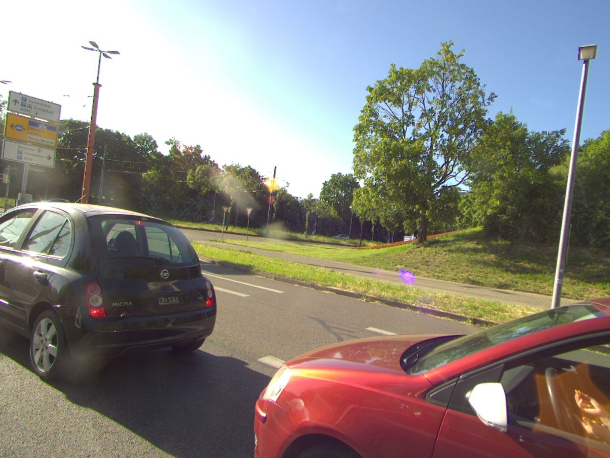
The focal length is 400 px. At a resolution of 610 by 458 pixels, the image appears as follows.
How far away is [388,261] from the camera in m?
22.6

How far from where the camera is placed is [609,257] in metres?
16.9

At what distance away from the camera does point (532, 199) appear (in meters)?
20.2

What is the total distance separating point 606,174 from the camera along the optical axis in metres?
18.1

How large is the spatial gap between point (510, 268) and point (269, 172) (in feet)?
123

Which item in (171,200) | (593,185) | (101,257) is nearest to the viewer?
(101,257)

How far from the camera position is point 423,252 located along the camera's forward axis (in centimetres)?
2236

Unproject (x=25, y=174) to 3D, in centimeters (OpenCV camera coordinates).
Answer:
(-4213, -785, 6200)

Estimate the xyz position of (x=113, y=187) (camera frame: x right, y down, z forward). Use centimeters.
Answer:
(-3120, -653, 6659)

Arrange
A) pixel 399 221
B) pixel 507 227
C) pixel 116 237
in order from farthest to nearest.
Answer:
1. pixel 399 221
2. pixel 507 227
3. pixel 116 237

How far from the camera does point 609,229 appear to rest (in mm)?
17055

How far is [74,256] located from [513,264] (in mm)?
18414

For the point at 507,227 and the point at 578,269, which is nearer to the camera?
the point at 578,269

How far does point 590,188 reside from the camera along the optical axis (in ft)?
61.6

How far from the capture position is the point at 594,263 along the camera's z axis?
16.4 metres

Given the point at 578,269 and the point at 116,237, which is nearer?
the point at 116,237

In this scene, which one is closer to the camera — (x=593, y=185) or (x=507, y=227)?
(x=593, y=185)

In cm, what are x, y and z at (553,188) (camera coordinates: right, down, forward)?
(1248, -194, 1949)

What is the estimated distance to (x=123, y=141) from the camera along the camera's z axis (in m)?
73.7

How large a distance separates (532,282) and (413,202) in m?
8.16

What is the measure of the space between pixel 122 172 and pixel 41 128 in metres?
47.0

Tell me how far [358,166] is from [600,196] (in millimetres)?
12020

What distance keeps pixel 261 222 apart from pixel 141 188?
74.4 feet
